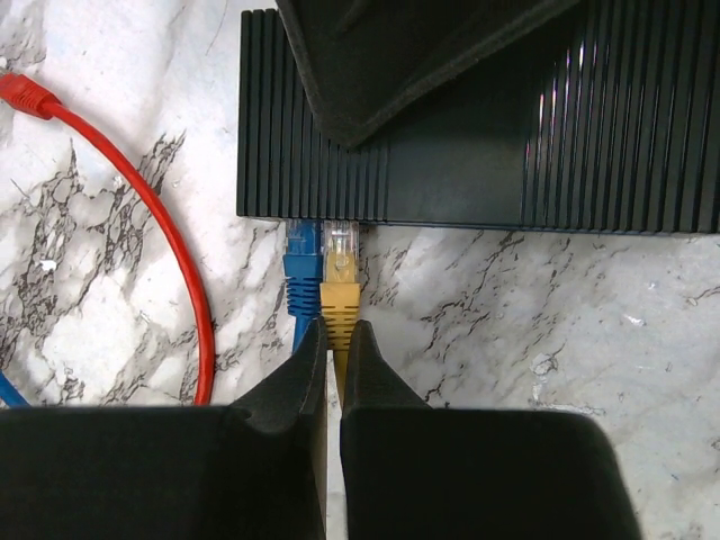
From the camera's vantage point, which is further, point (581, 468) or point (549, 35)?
point (549, 35)

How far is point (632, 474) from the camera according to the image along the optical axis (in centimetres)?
14.3

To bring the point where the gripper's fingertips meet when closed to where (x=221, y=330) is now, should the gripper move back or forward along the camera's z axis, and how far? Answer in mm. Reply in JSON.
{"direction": "forward", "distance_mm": 32}

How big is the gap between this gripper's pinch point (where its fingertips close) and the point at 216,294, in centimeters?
6.3

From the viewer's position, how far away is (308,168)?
13.6 cm

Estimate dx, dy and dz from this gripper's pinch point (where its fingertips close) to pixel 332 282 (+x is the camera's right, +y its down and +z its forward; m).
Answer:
(-0.003, -0.016, -0.006)

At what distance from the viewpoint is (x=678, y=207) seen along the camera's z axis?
113 millimetres

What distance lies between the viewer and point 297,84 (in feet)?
0.440

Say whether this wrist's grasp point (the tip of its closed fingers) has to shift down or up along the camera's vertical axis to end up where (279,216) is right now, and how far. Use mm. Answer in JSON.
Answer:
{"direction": "up", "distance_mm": 38}

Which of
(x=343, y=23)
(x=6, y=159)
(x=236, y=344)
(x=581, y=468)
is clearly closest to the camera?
(x=581, y=468)

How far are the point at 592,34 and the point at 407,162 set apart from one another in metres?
0.058

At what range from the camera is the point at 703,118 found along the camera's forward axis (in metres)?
0.110

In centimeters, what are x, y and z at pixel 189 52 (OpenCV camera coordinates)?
(-7.0, -9.0, 17.5)

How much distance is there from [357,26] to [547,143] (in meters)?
0.061

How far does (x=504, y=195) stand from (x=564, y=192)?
16 millimetres

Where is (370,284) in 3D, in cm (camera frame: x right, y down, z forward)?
(0.3, 0.3, 16.3)

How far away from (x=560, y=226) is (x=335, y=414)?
0.078 m

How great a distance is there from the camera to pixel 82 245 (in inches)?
7.76

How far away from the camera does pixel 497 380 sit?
154mm

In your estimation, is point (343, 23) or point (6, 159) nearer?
point (343, 23)

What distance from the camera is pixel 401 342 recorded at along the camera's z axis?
6.37 inches

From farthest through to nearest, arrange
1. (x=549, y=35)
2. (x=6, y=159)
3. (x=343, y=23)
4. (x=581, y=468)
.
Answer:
1. (x=6, y=159)
2. (x=549, y=35)
3. (x=343, y=23)
4. (x=581, y=468)

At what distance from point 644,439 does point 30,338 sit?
0.262 metres

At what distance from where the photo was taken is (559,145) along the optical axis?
119 millimetres

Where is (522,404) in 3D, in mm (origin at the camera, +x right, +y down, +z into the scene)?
(55, 45, 152)

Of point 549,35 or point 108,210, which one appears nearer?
point 549,35

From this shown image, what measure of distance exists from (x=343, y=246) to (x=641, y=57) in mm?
97
